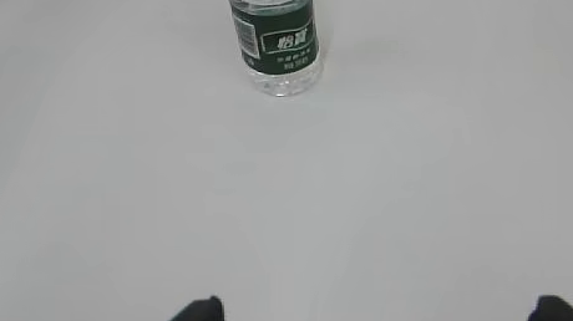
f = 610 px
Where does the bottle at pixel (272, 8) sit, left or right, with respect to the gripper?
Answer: Easy: left.
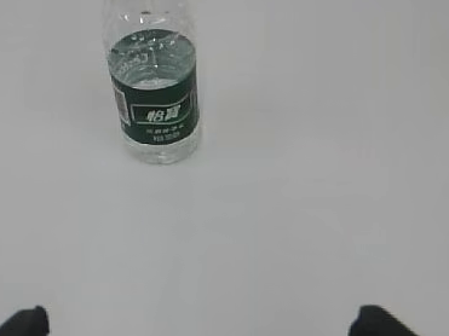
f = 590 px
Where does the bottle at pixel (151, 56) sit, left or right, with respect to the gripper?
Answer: Easy: left.
